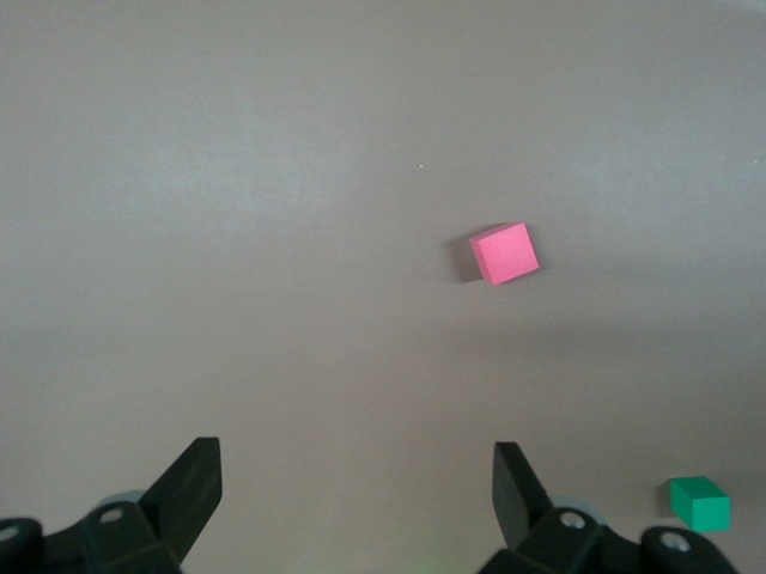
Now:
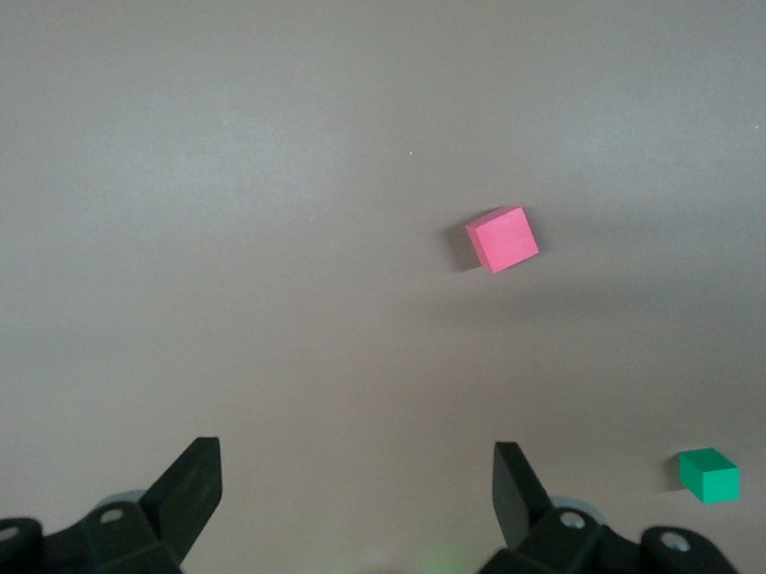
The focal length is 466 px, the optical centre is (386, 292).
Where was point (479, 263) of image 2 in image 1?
[480, 275]
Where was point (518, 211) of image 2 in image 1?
[521, 226]
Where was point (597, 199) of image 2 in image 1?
[599, 221]
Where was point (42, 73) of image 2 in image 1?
[80, 71]
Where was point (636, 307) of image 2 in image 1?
[632, 329]
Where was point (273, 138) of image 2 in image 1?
[291, 143]
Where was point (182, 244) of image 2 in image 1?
[196, 239]
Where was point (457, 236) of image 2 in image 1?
[461, 248]
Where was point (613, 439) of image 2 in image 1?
[605, 460]
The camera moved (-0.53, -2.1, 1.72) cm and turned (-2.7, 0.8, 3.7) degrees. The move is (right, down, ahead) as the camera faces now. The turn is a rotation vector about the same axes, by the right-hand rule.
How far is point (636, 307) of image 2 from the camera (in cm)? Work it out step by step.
Same point in image 1: (632, 329)
Lens distortion: small
With the camera's turn undone = (632, 329) rotated by (2.7, -0.8, -3.7) degrees = (624, 291)
Parallax in y = 291 - 307 = -16 px
Pixels from centre = 291 - 292 = -1 px
Depth = (focal length × move down - pixels from centre × move ahead) / parallax = (466 × (-2.1) - (-1) × 1.72) / (-16) = (-978.6 - (-1.72)) / (-16) = -976.88 / (-16) = 61.1 cm
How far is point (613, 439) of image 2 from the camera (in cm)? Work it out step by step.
Same point in image 1: (605, 460)
Lens distortion: small
With the camera's turn undone = (605, 460) rotated by (2.7, -0.8, -3.7) degrees = (603, 421)
Parallax in y = 421 - 439 = -18 px
Pixels from centre = 421 - 292 = 129 px
Depth = (focal length × move down - pixels from centre × move ahead) / parallax = (466 × (-2.1) - 129 × 1.72) / (-18) = (-978.6 - 221.88) / (-18) = -1200.48 / (-18) = 66.7 cm
